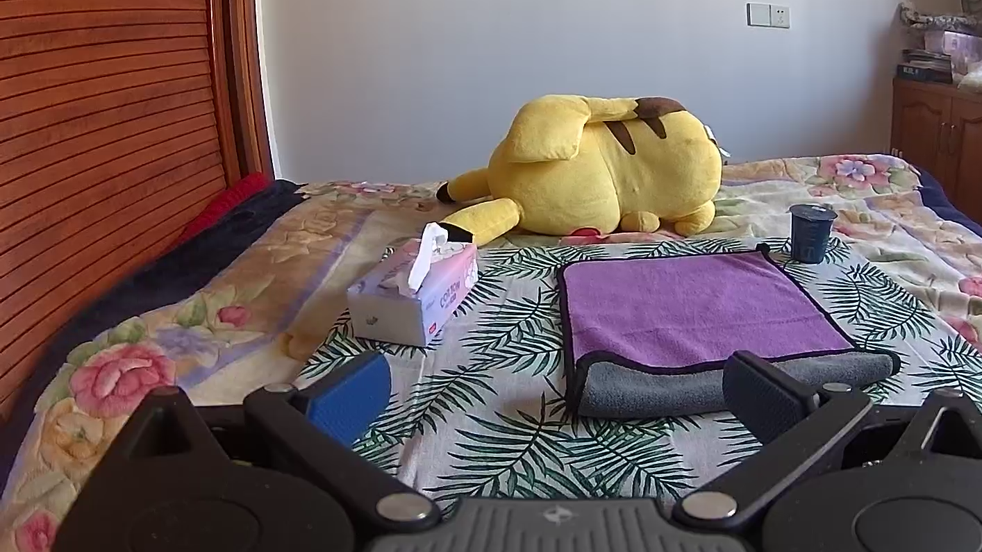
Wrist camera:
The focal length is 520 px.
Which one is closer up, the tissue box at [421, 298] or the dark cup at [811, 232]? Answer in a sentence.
The closer one is the tissue box.
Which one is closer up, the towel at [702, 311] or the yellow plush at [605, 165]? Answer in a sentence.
The closer one is the towel.
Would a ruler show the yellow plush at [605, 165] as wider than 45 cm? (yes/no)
No
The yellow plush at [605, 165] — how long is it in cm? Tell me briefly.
37.7 cm.
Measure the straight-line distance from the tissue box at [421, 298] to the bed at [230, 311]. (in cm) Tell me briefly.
Somewhere around 28.0 cm.
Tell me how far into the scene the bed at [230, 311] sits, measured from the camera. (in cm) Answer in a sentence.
It's roughly 53.0 cm from the lens.
